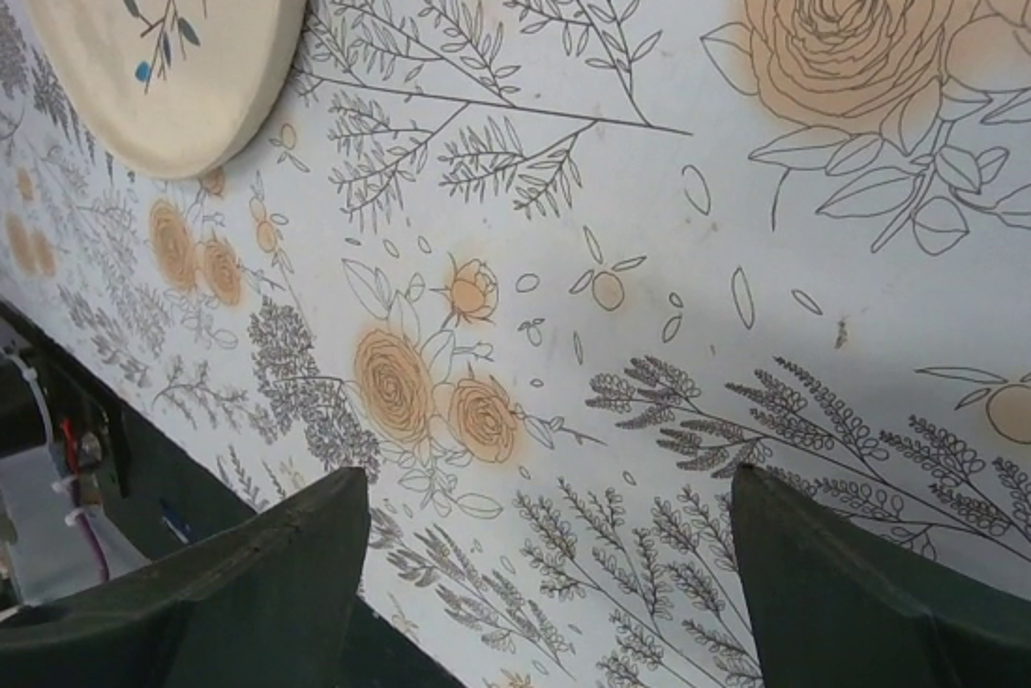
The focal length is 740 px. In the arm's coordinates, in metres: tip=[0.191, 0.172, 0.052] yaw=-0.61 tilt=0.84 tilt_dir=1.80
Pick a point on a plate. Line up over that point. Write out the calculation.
Plate: at (169, 29)
Where the gripper would land: (657, 422)
Gap right in the picture ~ -0.193 m
Gap up in the picture ~ 0.100 m
Picture right, in the arm's axes = (cos(yaw), sin(yaw)) = (cos(-0.61), sin(-0.61)) = (0.820, -0.573)
Picture up, in the arm's axes = (-sin(yaw), cos(yaw)) = (0.573, 0.820)
Move = gap right * picture right + gap up * picture up = -0.193 * (0.820, -0.573) + 0.100 * (0.573, 0.820) = (-0.101, 0.193) m
New position = tip + move = (0.191, 0.172) + (-0.101, 0.193) = (0.090, 0.365) m
Length of the move = sqrt((-0.101)**2 + 0.193**2) = 0.218 m
Already lined up (within 0.02 m)? 0.218 >= 0.02, so no
